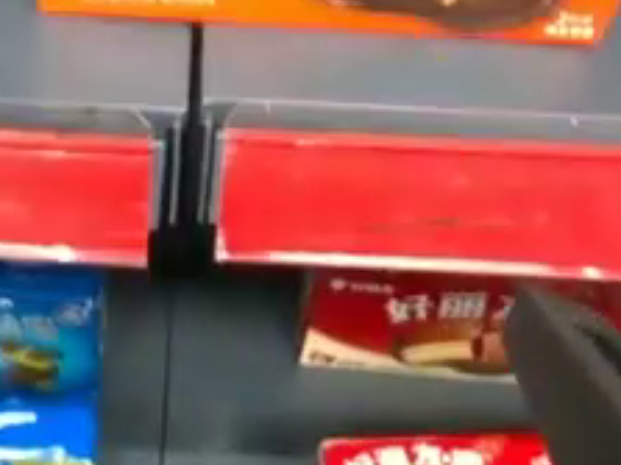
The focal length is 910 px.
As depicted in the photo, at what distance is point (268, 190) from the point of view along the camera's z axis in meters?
0.30

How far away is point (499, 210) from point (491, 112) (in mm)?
32

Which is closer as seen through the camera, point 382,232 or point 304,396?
point 382,232

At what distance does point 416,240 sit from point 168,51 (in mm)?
105

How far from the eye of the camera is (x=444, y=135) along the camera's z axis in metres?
0.31

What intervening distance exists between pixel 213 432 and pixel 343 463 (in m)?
0.14

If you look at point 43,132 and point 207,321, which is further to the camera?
point 207,321

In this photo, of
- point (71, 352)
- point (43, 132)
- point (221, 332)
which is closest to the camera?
point (43, 132)

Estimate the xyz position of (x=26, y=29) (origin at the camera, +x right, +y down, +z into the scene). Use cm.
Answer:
(-9.6, -6.9, 30.2)

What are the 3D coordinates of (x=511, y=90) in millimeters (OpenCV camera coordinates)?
(61, -44, 318)

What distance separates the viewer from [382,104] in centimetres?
30.7

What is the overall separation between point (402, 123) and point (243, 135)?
5.1 centimetres

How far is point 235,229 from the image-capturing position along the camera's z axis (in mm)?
307

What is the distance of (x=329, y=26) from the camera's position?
0.32 m

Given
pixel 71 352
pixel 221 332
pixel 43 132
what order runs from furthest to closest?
1. pixel 221 332
2. pixel 71 352
3. pixel 43 132

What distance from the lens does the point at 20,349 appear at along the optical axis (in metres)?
0.59

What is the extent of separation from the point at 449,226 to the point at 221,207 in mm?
77

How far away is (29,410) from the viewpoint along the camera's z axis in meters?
0.51

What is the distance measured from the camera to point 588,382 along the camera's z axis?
0.367ft

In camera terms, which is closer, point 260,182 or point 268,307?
point 260,182

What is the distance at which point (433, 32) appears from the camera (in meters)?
0.33

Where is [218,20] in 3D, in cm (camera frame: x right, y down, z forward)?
(-3.3, -7.2, 31.8)
